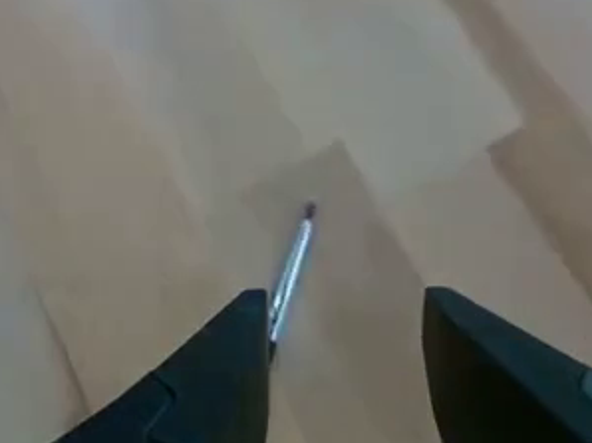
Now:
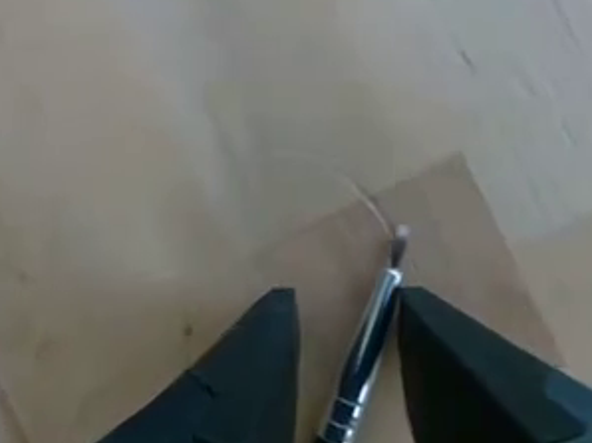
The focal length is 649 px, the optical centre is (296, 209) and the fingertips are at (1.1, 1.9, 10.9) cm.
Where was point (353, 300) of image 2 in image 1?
[279, 242]
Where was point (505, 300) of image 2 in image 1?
[381, 239]
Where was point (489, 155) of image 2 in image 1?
[361, 137]
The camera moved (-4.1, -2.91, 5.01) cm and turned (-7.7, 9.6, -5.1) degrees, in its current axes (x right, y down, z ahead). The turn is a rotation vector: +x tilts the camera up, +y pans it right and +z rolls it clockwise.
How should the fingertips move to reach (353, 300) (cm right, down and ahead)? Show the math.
Match in image 1: (279, 242)
Lens distortion: small
Without the rotation = (279, 242) rotated by (7.7, -9.6, 5.1) degrees = (169, 148)
Parallax in x = 169 - 353 = -184 px
Pixels from centre = 169 - 296 = -127 px
Depth = (focal length * move right - pixels from centre * move ahead) / parallax = (649 * (-4.1) - (-127) * 5.01) / (-184) = (-2660.9 - (-636.27)) / (-184) = -2024.63 / (-184) = 11.0 cm
Right of the camera = (x - centre x) * depth / focal length = (353 - 296) * 11.0 / 649 = 1.0 cm
Down from the camera = (y - centre y) * depth / focal length = (300 - 209) * 11.0 / 649 = 1.5 cm
Offset = (right, down, depth) - fingertips = (1.0, 1.5, 11.0) - (1.1, 1.9, 10.9) = (-0.1, -0.4, 0.1) cm
Would closing now pinch that exact spot? yes
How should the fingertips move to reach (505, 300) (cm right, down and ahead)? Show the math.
Match in image 1: (381, 239)
Lens distortion: small
Without the rotation = (381, 239) rotated by (7.7, -9.6, 5.1) degrees = (273, 154)
Parallax in x = 273 - 505 = -232 px
Pixels from centre = 273 - 296 = -23 px
Depth = (focal length * move right - pixels from centre * move ahead) / parallax = (649 * (-4.1) - (-23) * 5.01) / (-232) = (-2660.9 - (-115.23)) / (-232) = -2545.67 / (-232) = 11.0 cm
Right of the camera = (x - centre x) * depth / focal length = (505 - 296) * 11.0 / 649 = 3.5 cm
Down from the camera = (y - centre y) * depth / focal length = (300 - 209) * 11.0 / 649 = 1.5 cm
Offset = (right, down, depth) - fingertips = (3.5, 1.5, 11.0) - (1.1, 1.9, 10.9) = (2.4, -0.4, 0.1) cm
Would closing now pinch that exact spot? maybe
